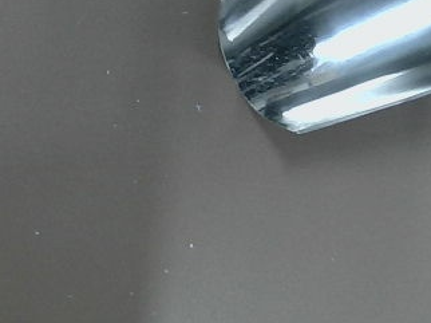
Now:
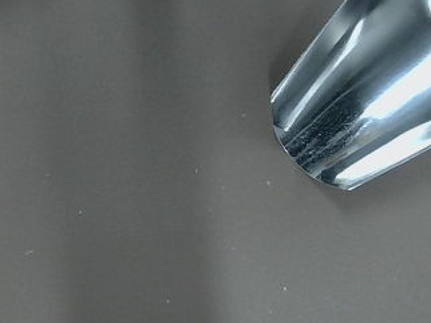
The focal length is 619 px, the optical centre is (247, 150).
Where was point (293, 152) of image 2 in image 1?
[237, 72]
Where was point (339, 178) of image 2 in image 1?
[287, 118]
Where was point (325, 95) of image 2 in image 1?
[293, 5]
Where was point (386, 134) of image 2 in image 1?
[360, 73]
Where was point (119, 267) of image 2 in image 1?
out of view
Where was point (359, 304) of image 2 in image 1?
[280, 284]
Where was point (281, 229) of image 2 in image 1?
[202, 171]
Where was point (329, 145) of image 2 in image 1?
[282, 73]
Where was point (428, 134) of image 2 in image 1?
[415, 84]
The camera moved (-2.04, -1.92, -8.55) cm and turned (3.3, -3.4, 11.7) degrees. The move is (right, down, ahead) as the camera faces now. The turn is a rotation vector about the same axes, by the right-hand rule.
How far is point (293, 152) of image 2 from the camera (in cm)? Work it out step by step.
Match in image 1: (237, 72)
Lens distortion: small
With the camera's turn undone = (237, 72) rotated by (-3.3, 3.4, -11.7) degrees = (262, 108)
Shift in y = 108 - 152 = -44 px
Pixels from centre = 108 - 150 = -42 px
Depth = (focal length * move down - pixels from centre * move ahead) / shift = (619 * (-1.92) - (-42) * (-8.55)) / (-44) = (-1188.48 - 359.1) / (-44) = -1547.58 / (-44) = 35.2 cm
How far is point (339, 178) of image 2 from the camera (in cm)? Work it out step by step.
Match in image 1: (287, 118)
Lens distortion: small
With the camera's turn undone = (287, 118) rotated by (-3.3, 3.4, -11.7) degrees = (320, 142)
Shift in y = 142 - 178 = -36 px
Pixels from centre = 142 - 150 = -8 px
Depth = (focal length * move down - pixels from centre * move ahead) / shift = (619 * (-1.92) - (-8) * (-8.55)) / (-36) = (-1188.48 - 68.4) / (-36) = -1256.88 / (-36) = 34.9 cm
